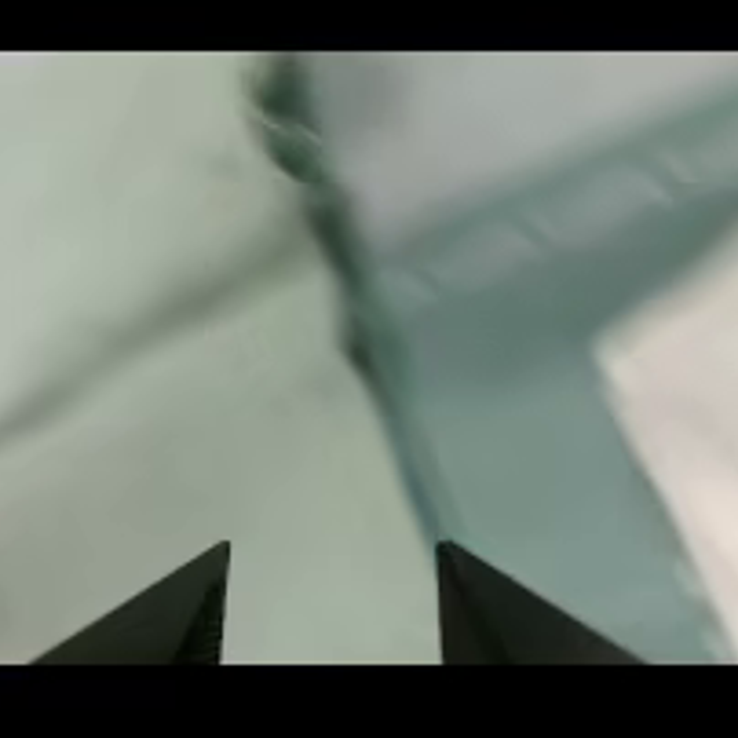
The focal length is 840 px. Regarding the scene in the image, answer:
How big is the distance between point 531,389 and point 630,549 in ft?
0.167

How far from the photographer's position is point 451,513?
0.872 feet

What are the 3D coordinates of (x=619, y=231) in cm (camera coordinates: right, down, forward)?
(6.2, -3.4, 21.3)

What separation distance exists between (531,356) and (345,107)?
0.094 metres

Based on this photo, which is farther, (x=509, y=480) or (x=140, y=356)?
(x=140, y=356)

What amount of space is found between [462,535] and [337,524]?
0.051 meters

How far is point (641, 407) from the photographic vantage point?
0.220 m

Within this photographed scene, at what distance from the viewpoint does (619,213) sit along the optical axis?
0.213 metres

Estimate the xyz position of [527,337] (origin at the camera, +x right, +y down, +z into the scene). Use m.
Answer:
(0.044, -0.008, 0.234)

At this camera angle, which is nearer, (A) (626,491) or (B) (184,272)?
(A) (626,491)

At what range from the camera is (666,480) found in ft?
0.724

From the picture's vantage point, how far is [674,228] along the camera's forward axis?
0.206m

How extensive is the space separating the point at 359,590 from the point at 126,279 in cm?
15.6

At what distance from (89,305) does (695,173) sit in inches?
9.88

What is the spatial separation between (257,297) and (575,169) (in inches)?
4.85

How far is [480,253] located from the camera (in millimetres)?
238

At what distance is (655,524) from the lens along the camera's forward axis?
0.223 metres

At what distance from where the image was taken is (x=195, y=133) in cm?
29.7

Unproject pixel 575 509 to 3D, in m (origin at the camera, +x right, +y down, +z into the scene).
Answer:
(0.058, 0.040, 0.237)

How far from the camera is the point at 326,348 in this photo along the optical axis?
0.282 metres
